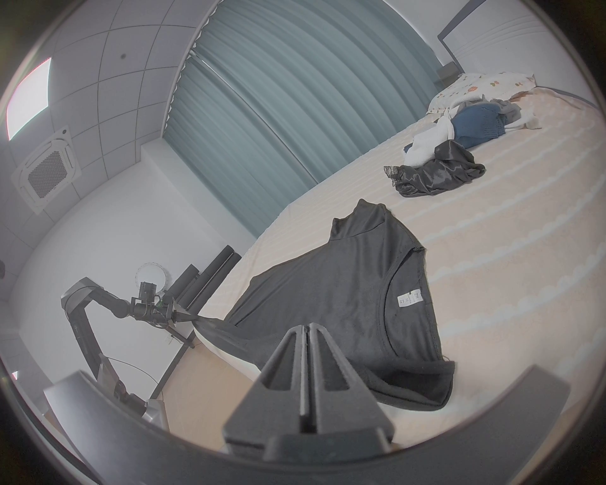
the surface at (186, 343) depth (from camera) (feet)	6
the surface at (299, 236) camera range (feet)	2
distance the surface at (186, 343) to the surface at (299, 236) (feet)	8
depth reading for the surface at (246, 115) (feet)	5
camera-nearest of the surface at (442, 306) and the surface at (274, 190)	surface at (442, 306)
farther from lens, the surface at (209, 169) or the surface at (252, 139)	surface at (209, 169)
